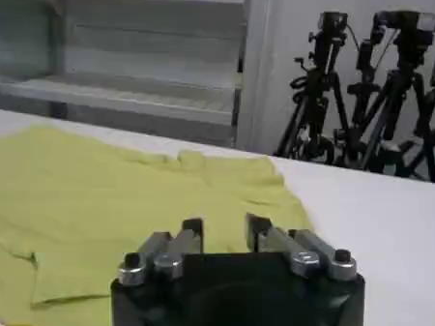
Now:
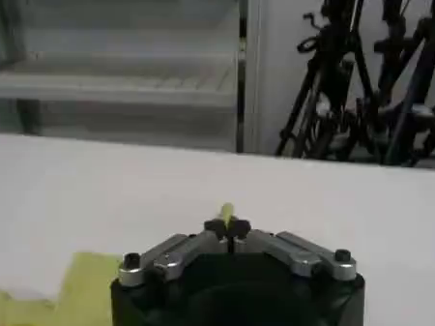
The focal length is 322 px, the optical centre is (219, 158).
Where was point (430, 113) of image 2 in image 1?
[398, 149]
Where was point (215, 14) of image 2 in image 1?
[225, 50]
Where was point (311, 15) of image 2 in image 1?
[301, 60]
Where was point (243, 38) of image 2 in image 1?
[240, 72]
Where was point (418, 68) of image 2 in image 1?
[384, 110]
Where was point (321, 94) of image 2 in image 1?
[307, 123]
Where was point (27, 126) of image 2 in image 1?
hidden
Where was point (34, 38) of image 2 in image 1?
[72, 55]
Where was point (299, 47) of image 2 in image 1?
[292, 84]
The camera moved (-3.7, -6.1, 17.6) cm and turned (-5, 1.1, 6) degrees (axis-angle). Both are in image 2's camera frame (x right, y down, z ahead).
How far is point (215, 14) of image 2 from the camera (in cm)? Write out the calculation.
In image 1: (225, 50)
Lens distortion: small
Without the rotation = (225, 50) rotated by (5, -1.1, -6) degrees = (206, 18)
Shift in x = 206 − 215 = -9 px, too small to triangulate
Estimated depth ≈ 109.4 cm
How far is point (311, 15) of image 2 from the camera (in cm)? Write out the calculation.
In image 1: (301, 60)
Lens distortion: small
Without the rotation = (301, 60) rotated by (5, -1.1, -6) degrees = (285, 21)
Shift in x = 285 − 311 = -26 px
Pixels from centre = 285 − 219 = 66 px
Depth = (focal length × move right − pixels from centre × move ahead) ÷ shift = (322 × (-3.7) − 66 × 17.6) ÷ (-26) = (-1191.4 − 1161.6) ÷ (-26) = -2353 ÷ (-26) = 90.5 cm
